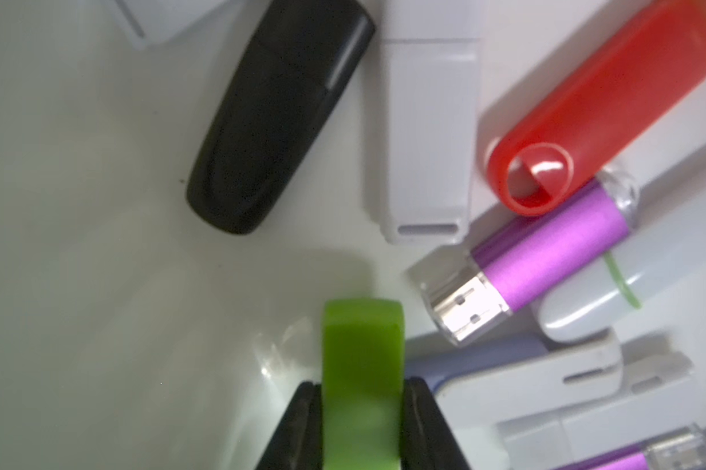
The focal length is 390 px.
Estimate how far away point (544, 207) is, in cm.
8.5
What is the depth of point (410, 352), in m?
0.10
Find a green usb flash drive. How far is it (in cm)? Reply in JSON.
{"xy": [361, 434], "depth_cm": 8.6}
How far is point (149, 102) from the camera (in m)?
0.08
